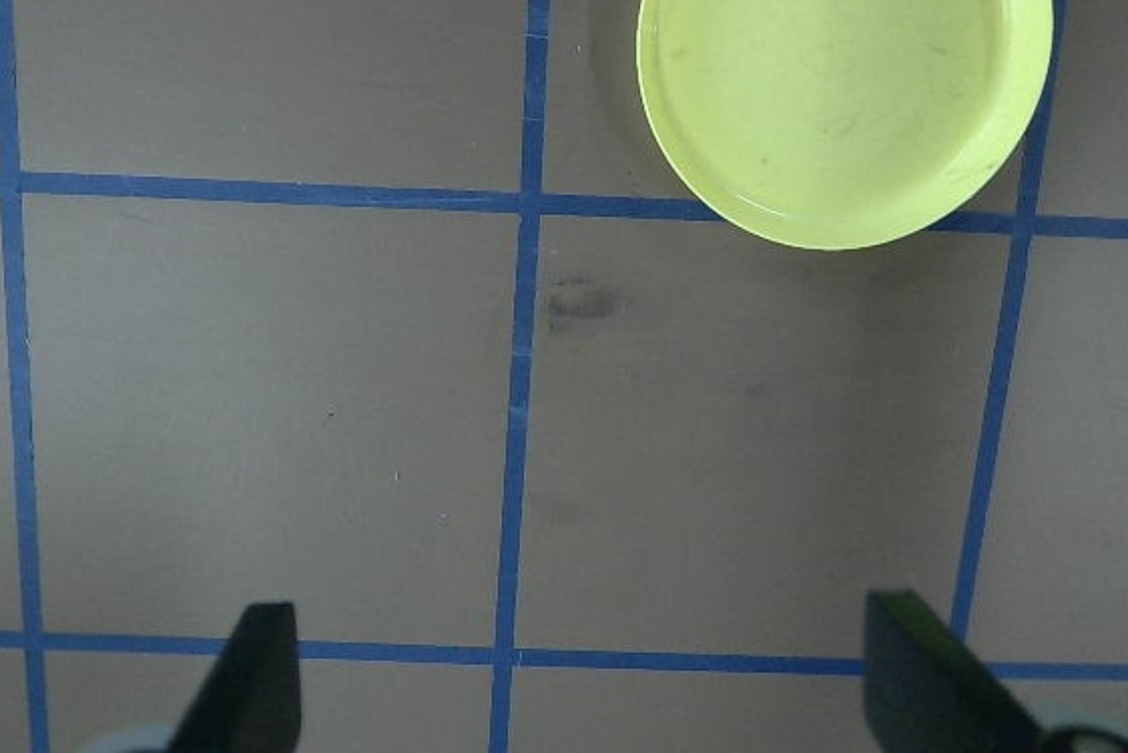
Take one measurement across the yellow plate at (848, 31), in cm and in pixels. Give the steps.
Real size ≈ 18.8 cm
Edge pixels: (635, 35), (1052, 35)
Size in the image = 1052 - 635 = 417 px
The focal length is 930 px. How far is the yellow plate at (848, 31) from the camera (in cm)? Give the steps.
Depth = focal length * real size / size in the image = 930 * 18.8 / 417 = 41.9 cm
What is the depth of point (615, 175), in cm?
44.2
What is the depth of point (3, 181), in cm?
43.7
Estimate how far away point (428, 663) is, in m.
0.49
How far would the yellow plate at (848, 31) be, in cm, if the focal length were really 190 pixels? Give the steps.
Depth = focal length * real size / size in the image = 190 * 18.8 / 417 = 8.6 cm
